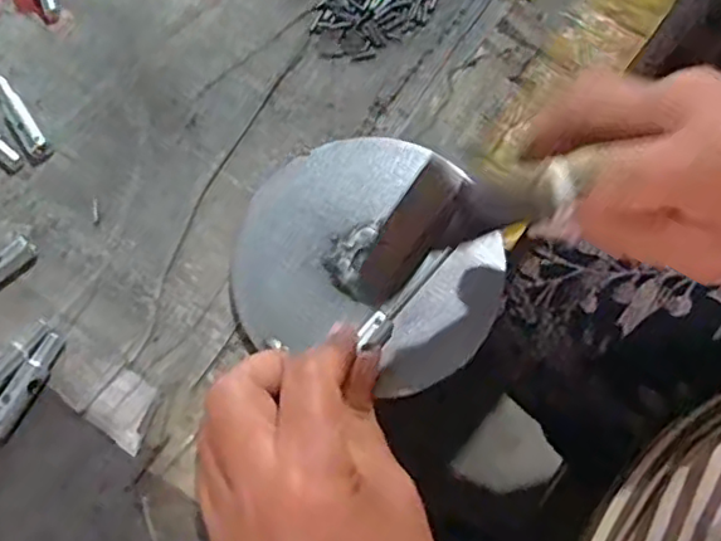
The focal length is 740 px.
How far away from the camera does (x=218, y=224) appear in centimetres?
37.0

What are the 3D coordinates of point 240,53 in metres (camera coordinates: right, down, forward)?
(-0.064, -0.116, 0.393)

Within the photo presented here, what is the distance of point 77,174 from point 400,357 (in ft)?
0.625

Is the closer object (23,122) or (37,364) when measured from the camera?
(37,364)

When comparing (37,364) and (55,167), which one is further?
(55,167)

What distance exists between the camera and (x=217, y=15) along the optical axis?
0.402 meters

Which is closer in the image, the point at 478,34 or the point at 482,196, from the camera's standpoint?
the point at 482,196

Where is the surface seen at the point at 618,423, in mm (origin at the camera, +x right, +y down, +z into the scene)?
(164, 97, 472)

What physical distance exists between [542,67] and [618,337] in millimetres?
172

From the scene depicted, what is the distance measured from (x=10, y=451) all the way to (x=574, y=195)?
0.898ft

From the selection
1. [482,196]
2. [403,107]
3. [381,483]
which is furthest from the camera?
[403,107]

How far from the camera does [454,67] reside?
383 millimetres

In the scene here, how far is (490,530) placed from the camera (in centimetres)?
87.1

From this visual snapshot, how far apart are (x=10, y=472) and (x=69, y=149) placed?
161mm

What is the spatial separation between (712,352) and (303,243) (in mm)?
255

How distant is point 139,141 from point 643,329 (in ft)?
1.007

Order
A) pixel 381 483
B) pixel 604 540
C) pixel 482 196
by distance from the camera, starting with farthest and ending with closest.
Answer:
pixel 604 540
pixel 381 483
pixel 482 196

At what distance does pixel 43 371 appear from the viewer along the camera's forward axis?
1.144 feet

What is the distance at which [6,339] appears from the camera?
1.179 ft

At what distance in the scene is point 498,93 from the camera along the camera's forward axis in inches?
14.87

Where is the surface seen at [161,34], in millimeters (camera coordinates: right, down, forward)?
(-109, -130, 402)

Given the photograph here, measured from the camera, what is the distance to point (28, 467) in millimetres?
342

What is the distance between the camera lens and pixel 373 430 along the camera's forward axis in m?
0.311
